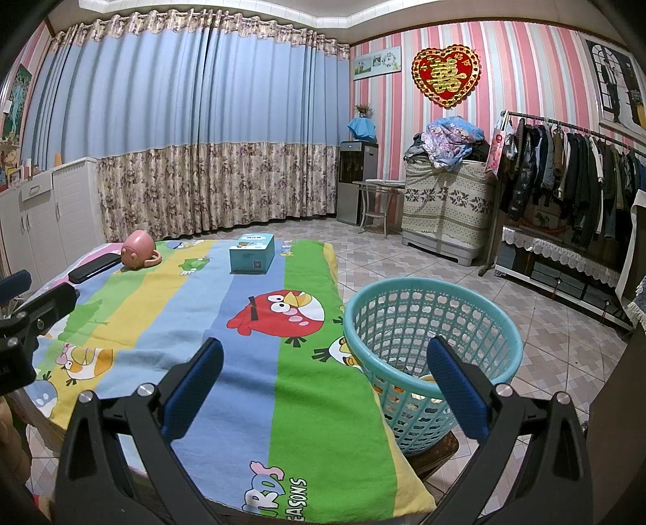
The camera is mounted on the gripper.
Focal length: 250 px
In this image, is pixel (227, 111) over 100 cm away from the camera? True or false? true
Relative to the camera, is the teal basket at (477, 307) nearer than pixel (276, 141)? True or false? true
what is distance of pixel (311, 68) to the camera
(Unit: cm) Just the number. 238.6
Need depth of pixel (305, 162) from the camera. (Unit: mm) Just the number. 2839
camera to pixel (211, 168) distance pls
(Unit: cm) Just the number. 222.3
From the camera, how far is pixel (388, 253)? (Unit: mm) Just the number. 2078
